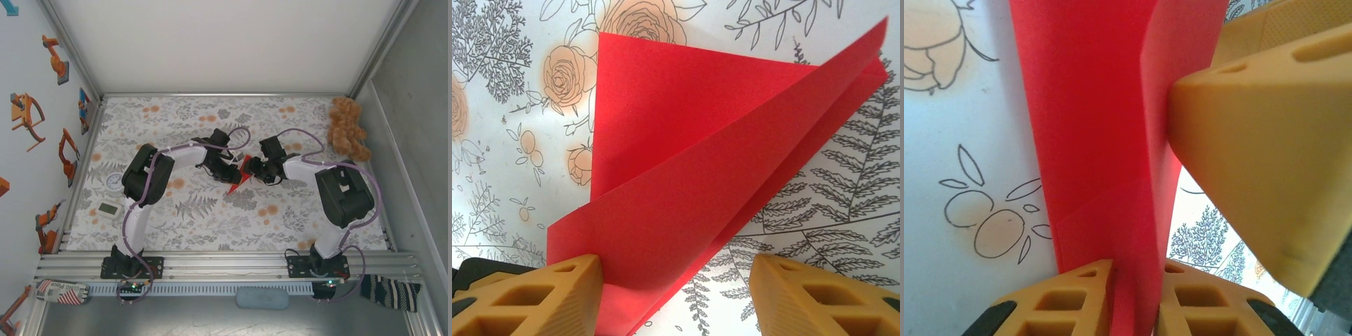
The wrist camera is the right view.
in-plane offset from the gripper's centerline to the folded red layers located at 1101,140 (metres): left by 0.008, then up by 0.047
